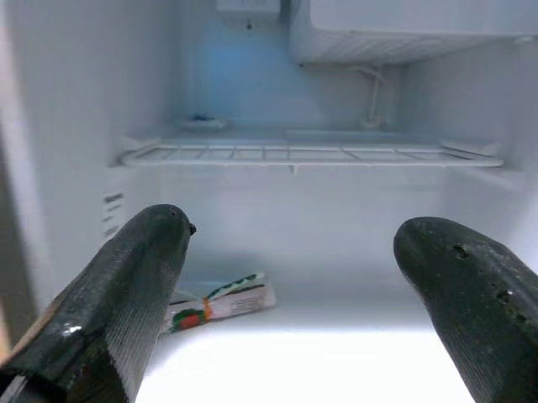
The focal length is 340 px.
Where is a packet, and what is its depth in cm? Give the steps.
Position in the image: (221, 303)
Opposite edges: (212, 291), (219, 319)
Size in pixels = √((219 − 212)² + (319 − 291)²) = 29 px
Real size ≈ 3.2 cm
Distance = focal length × real size / size in pixels = 340 × 3.2 / 29 = 37.5 cm
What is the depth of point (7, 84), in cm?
18.1
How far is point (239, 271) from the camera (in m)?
0.402
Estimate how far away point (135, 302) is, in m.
0.066
